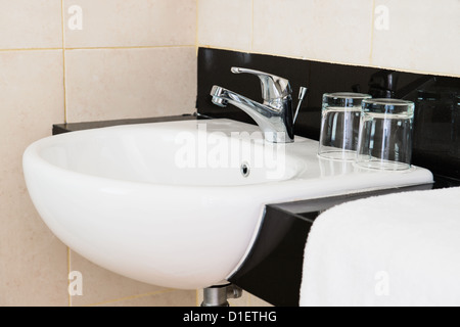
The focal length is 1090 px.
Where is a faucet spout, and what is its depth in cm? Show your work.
Position in the image: (262, 113)
Edge pixels: (212, 89), (292, 129)
Apparent span = √((292 - 212)² + (129 - 89)²) = 89 px
Real span ≈ 12.6 cm
Distance from the camera = focal length · real span / apparent span = 1090 · 12.6 / 89 = 154.3 cm
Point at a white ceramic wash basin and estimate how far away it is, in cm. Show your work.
Position in the image: (180, 193)
Edge pixels: (33, 199), (431, 178)
Apparent span = √((431 - 33)² + (199 - 178)²) = 399 px
Real span ≈ 47.0 cm
Distance from the camera = focal length · real span / apparent span = 1090 · 47.0 / 399 = 128.4 cm
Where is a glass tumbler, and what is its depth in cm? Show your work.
Position in the image: (385, 135)
Edge pixels: (381, 169), (389, 99)
Apparent span = √((389 - 381)² + (169 - 99)²) = 70 px
Real span ≈ 8.6 cm
Distance from the camera = focal length · real span / apparent span = 1090 · 8.6 / 70 = 133.9 cm
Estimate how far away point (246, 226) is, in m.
1.218
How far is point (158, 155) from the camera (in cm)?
160.3
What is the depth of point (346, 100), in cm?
141.6
